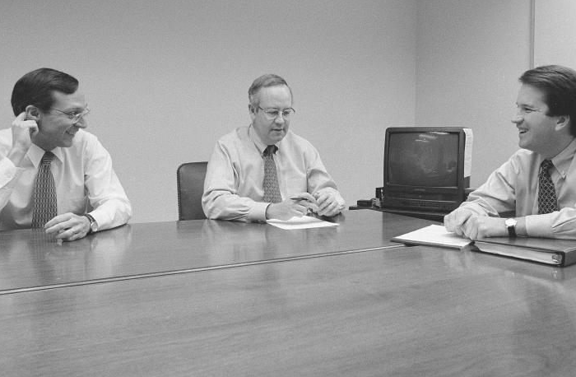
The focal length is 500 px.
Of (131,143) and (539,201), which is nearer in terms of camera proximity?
(539,201)

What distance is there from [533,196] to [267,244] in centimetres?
108

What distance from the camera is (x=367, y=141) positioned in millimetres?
4632

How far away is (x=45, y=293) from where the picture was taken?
1051 mm

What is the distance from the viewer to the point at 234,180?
2484 millimetres

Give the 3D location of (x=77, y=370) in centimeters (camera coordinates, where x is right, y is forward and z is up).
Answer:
(-27, 69, -24)

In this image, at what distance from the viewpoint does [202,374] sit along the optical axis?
67cm

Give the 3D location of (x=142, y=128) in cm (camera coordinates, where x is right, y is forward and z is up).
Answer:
(-104, 369, 43)

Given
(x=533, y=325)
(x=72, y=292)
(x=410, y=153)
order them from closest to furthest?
(x=533, y=325)
(x=72, y=292)
(x=410, y=153)

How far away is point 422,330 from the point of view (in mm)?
814

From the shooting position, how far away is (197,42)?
150 inches

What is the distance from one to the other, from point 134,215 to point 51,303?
2.85 metres

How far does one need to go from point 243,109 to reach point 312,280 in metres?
3.04

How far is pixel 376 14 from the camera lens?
4562mm

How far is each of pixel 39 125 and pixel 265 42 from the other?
7.67 feet

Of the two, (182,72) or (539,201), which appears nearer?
(539,201)

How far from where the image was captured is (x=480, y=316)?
2.86ft

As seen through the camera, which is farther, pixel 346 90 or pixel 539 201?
pixel 346 90

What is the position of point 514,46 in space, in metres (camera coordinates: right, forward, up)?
(1.79, 3.84, 1.12)

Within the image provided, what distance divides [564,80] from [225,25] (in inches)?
108

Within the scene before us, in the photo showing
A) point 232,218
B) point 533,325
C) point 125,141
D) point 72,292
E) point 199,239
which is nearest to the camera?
point 533,325

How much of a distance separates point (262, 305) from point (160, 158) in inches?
118

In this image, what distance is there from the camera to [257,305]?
0.96 meters
